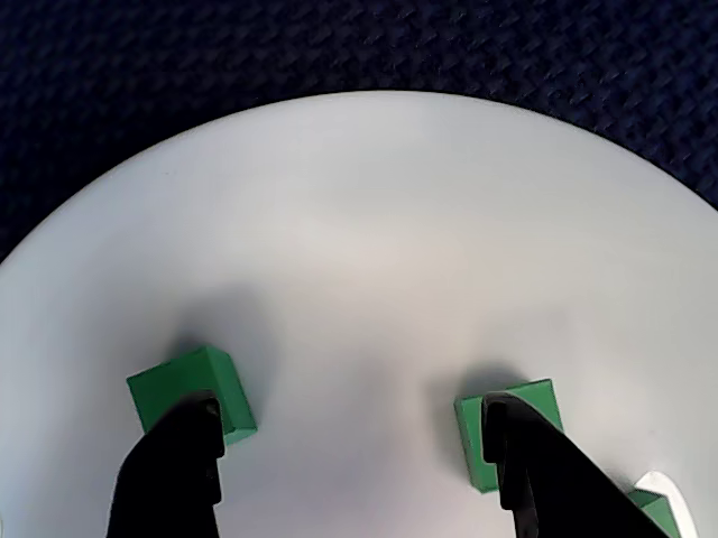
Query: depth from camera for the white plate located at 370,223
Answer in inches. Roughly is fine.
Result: Maybe 6 inches.
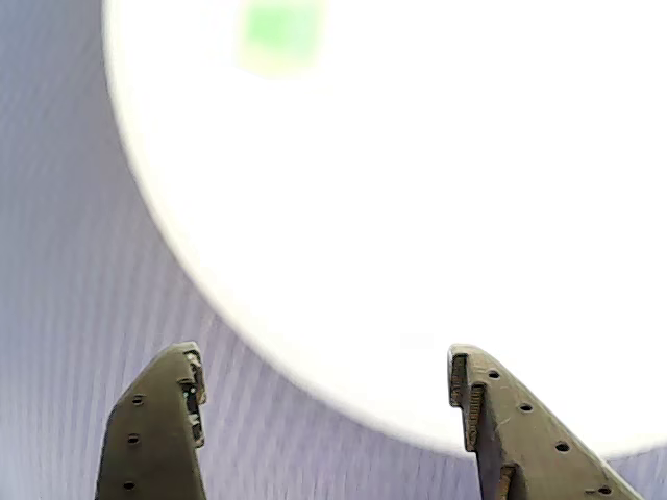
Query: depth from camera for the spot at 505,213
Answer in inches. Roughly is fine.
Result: Maybe 8 inches.
